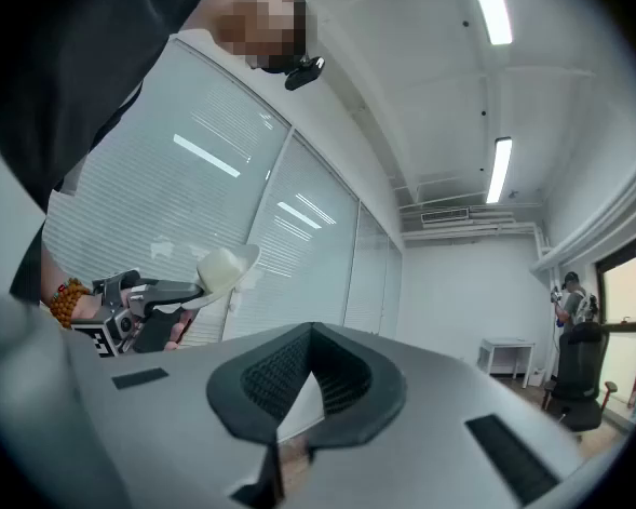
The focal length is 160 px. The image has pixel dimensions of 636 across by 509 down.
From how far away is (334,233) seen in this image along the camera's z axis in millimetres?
1441

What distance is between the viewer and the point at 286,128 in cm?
109.4

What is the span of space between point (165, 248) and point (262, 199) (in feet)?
1.969

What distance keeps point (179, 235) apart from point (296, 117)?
1.239m

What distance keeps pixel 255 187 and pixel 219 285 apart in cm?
88.0

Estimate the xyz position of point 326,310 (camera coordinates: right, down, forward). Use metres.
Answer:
(0.071, 0.462, 1.304)

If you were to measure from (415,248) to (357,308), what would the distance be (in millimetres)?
2649

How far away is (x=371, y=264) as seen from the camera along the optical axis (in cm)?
194.7

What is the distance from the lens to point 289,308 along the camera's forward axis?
1063 mm

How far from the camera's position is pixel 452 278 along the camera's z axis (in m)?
2.717

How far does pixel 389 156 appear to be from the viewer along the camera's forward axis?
2.274 meters

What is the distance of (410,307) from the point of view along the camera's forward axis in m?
3.086

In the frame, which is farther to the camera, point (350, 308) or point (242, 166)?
point (350, 308)

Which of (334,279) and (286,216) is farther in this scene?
(334,279)

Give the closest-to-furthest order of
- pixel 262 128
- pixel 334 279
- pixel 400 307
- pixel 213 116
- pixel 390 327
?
pixel 213 116
pixel 262 128
pixel 334 279
pixel 390 327
pixel 400 307

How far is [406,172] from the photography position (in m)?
2.405

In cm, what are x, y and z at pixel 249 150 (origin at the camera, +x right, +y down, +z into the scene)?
(-43.6, -65.9, 88.0)

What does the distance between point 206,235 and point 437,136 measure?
2.863 meters

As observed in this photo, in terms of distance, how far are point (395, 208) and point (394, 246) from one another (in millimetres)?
820

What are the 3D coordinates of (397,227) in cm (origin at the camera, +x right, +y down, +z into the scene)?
(153.4, -50.7, 291.3)

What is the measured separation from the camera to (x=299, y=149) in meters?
1.185

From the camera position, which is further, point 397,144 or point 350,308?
point 397,144

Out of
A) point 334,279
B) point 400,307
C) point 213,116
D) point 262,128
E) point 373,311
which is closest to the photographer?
point 213,116
